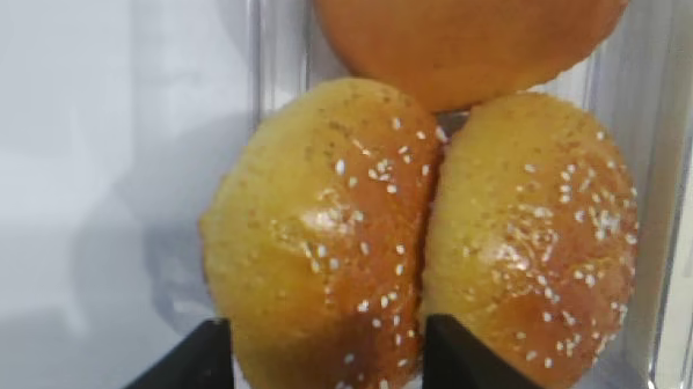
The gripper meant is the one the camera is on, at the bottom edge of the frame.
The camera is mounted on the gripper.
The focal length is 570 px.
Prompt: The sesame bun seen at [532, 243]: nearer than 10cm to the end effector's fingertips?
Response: yes

